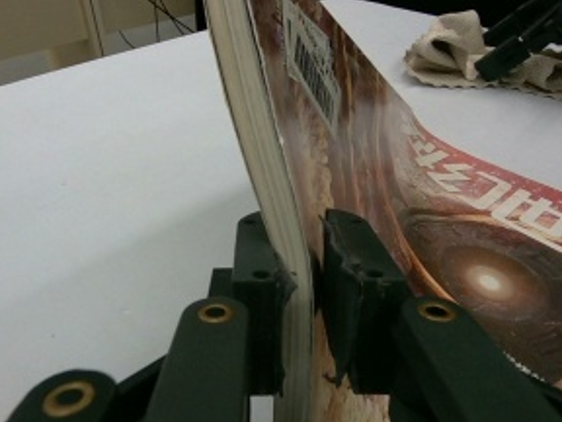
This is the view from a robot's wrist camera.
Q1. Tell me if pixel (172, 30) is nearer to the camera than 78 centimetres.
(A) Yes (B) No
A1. B

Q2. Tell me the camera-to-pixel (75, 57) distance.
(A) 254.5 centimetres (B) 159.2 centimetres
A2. B

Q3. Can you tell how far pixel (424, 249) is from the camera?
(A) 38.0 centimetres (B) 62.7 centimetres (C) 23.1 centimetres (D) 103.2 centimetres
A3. C

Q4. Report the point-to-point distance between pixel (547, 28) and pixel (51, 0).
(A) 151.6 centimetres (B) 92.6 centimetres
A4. A

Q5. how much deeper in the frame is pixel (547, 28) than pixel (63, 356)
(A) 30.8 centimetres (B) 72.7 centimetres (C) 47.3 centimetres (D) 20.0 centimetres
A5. D

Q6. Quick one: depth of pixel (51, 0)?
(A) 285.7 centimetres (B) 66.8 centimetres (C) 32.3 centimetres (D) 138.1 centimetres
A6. D

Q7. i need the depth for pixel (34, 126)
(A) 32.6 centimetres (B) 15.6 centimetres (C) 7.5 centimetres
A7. A

